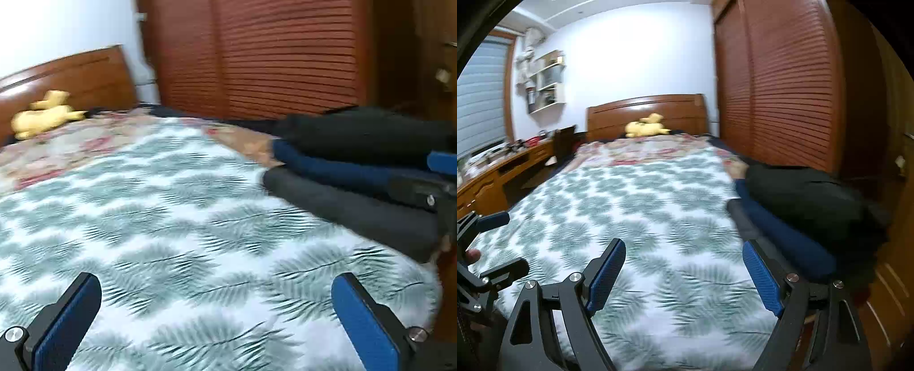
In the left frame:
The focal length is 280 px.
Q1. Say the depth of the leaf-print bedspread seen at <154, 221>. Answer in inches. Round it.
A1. 22

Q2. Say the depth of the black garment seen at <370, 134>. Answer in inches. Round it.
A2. 15

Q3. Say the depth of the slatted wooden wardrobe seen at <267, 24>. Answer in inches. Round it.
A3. 33

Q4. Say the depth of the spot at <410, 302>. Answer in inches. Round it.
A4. 11

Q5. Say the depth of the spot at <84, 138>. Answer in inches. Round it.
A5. 50

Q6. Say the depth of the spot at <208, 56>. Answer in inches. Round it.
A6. 46

